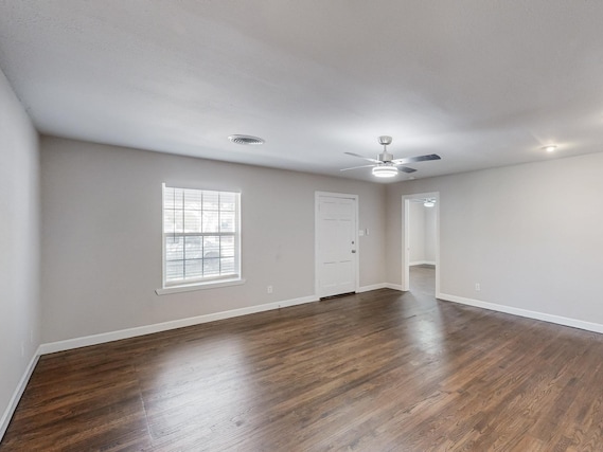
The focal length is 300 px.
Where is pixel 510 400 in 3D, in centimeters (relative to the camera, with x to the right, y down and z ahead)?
(173, 145, 243)

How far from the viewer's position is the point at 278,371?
3.02 m

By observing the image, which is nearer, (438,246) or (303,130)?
(303,130)

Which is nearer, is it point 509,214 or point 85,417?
point 85,417

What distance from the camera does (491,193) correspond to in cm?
508

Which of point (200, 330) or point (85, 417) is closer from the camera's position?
point (85, 417)

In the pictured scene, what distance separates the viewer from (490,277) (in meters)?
5.10

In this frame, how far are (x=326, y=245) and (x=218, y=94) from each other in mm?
4054

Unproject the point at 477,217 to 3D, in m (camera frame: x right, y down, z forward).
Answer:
(3.15, -0.15, 5.27)

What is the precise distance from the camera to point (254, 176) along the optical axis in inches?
200

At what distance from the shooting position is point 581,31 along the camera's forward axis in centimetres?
153

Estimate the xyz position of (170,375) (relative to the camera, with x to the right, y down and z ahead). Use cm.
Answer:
(-127, 145, 298)

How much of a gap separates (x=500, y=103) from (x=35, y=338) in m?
5.06

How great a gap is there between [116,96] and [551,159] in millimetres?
5547

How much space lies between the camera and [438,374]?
288 cm

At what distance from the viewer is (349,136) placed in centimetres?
336

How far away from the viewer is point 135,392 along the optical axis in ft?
8.81

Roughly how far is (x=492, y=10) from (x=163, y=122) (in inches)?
110

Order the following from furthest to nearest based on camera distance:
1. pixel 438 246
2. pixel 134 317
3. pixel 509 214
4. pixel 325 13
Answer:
pixel 438 246 → pixel 509 214 → pixel 134 317 → pixel 325 13

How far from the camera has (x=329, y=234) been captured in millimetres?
6053

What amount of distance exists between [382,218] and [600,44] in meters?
5.43

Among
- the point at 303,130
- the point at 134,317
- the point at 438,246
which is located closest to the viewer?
the point at 303,130

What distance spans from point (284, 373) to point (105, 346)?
230 cm
